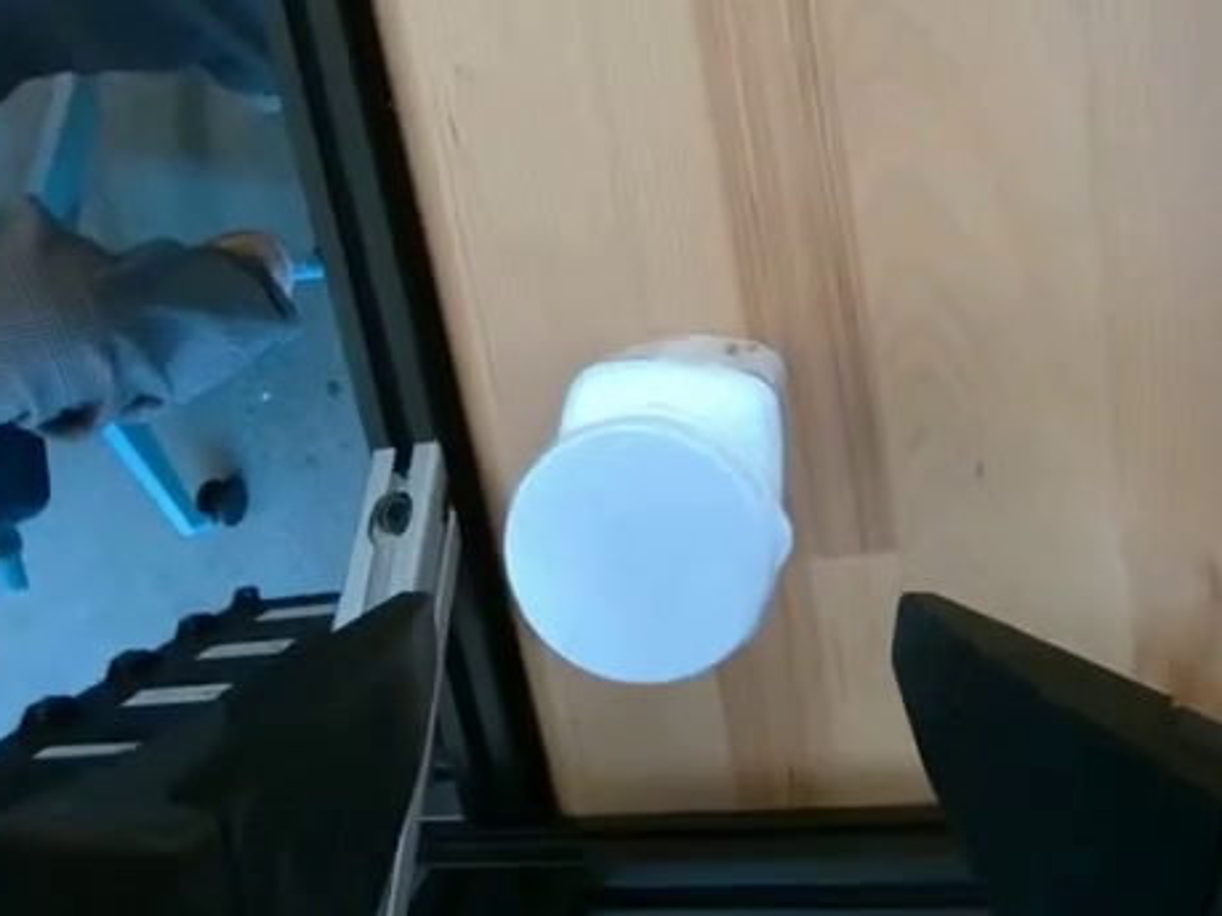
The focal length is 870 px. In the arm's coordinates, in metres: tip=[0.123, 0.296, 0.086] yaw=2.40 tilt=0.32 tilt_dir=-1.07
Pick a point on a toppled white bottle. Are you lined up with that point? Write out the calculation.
Toppled white bottle: pixel (648, 531)
Going straight down, the gripper lands at: (706, 592)
Offset right in the picture ~ -0.007 m
Offset up in the picture ~ 0.008 m
Picture right, in the arm's axes = (cos(yaw), sin(yaw)) = (cos(2.40), sin(2.40)) = (-0.737, 0.675)
Picture up, in the arm's axes = (-sin(yaw), cos(yaw)) = (-0.675, -0.737)
Move = offset right * picture right + offset up * picture up = -0.007 * (-0.737, 0.675) + 0.008 * (-0.675, -0.737) = (0.000, -0.011) m
Target = tip + move = (0.123, 0.296) + (0.000, -0.011) = (0.123, 0.285) m
Distance to move = sqrt(0.000**2 + (-0.011)**2) = 0.011 m
Lined up (within 0.02 m)? 0.011 < 0.02, so yes
